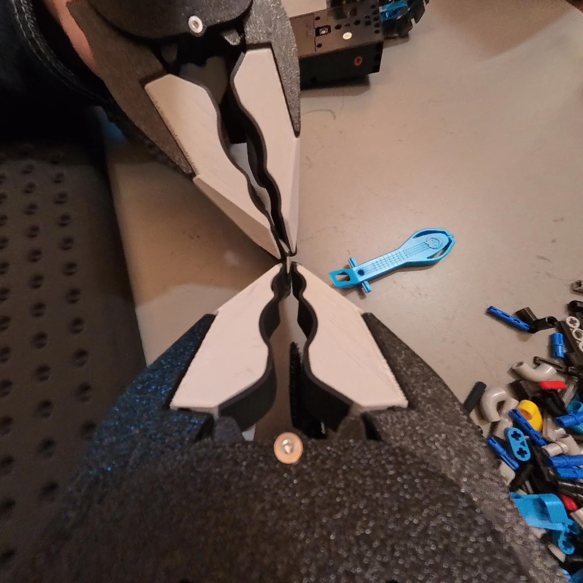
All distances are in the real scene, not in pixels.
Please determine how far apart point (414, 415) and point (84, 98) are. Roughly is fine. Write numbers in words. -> thirty centimetres
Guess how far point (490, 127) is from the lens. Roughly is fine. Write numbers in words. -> twenty-one centimetres
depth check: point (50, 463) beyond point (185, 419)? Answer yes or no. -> yes
